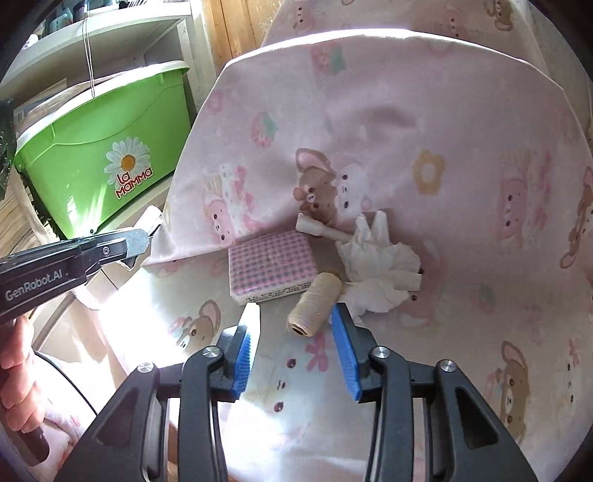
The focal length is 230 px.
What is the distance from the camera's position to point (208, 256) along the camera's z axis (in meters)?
0.25

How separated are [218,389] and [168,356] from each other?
135 millimetres

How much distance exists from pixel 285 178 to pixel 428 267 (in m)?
0.14

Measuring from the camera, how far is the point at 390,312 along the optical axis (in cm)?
16.6

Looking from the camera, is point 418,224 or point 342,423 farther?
point 418,224

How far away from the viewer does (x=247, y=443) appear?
105mm

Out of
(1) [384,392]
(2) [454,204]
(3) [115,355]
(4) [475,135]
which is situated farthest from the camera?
(3) [115,355]

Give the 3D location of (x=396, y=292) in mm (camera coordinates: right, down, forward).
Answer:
(76, 32, 159)

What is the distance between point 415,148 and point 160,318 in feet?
0.87

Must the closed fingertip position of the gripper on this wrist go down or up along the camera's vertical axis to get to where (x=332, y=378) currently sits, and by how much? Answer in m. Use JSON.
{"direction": "down", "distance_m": 0.050}

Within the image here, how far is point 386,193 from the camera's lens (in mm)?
160

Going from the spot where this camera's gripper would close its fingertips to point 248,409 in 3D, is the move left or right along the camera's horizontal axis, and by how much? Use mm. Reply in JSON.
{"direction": "left", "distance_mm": 33}

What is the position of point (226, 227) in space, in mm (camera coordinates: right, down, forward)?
(-67, -22, 213)

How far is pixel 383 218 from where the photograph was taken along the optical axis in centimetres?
17.0

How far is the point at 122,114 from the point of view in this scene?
0.948 feet

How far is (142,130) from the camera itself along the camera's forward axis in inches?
13.88

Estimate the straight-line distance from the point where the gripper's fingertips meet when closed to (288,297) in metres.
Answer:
0.07

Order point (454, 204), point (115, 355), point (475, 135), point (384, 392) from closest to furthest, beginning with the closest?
point (384, 392) → point (475, 135) → point (454, 204) → point (115, 355)

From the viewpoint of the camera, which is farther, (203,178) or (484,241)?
(203,178)

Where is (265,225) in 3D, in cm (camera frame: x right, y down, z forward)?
(-2.7, -2.2, 20.1)

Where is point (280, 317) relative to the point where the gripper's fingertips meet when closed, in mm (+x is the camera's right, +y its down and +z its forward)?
(-14, 18, 51)

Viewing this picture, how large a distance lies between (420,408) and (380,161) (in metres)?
0.17

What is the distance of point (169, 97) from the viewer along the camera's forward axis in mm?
373

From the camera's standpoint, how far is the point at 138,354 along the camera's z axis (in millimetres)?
162

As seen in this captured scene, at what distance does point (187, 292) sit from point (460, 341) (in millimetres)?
254

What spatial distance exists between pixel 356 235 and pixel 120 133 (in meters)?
0.47

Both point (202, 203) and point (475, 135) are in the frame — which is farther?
point (202, 203)
